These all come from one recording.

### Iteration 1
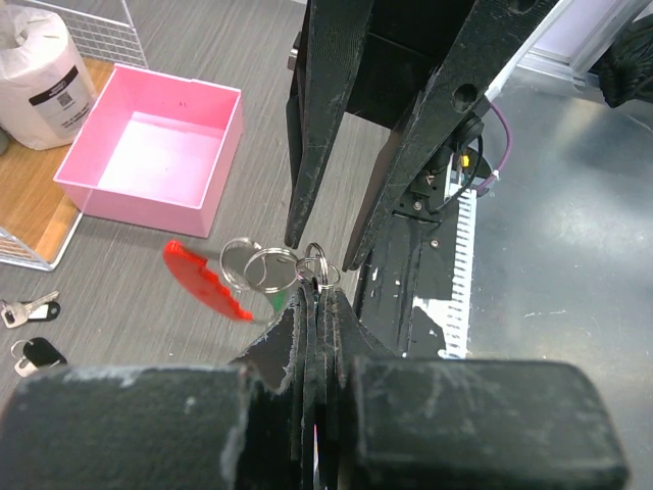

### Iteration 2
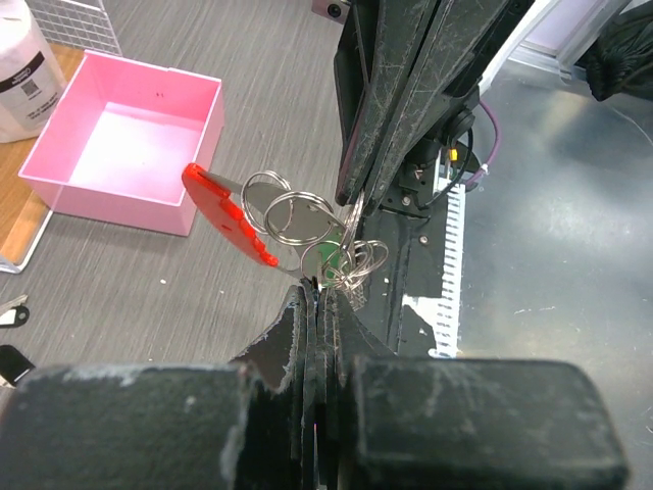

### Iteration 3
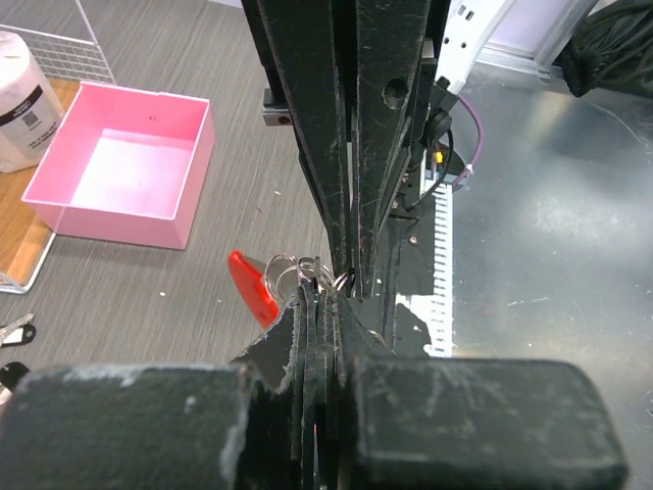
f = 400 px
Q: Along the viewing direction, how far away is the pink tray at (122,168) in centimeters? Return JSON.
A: {"value_cm": 49.9}
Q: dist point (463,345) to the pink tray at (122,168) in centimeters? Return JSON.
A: {"value_cm": 46.5}
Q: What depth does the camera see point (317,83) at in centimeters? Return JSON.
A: {"value_cm": 12.8}
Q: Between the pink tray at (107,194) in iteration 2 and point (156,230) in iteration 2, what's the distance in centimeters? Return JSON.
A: {"value_cm": 7.1}
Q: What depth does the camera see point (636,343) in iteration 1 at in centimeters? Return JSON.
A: {"value_cm": 49.0}
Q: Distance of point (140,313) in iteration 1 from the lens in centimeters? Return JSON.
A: {"value_cm": 42.2}
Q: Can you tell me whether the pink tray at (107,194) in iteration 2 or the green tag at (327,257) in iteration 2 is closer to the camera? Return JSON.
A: {"value": "green tag"}
